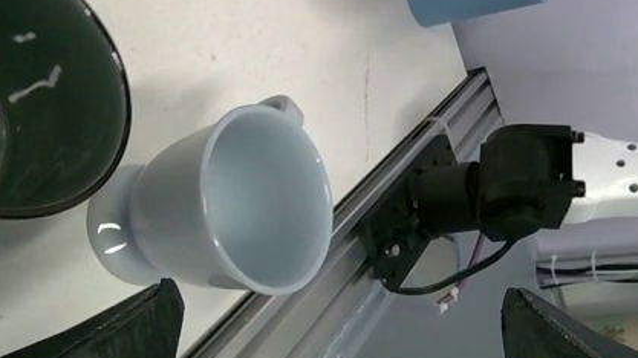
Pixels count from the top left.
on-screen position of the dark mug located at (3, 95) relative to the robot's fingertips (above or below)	Above.
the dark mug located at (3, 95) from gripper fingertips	8in.
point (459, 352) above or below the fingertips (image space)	Below.
